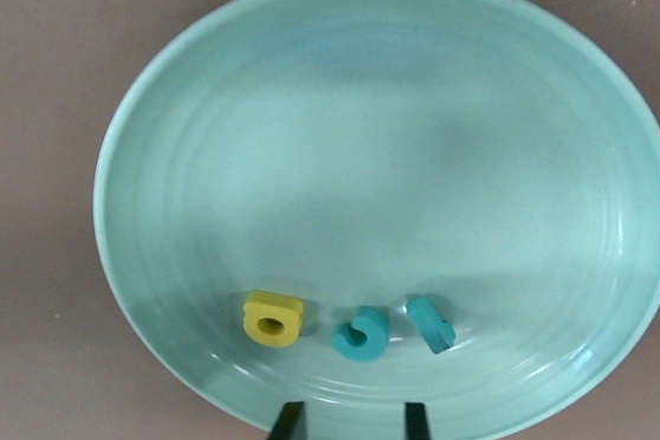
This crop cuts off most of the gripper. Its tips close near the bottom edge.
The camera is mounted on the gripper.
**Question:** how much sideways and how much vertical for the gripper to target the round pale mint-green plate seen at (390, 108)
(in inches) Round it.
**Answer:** right 1 in / up 4 in

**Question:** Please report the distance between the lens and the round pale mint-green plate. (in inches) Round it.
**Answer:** approx. 6 in

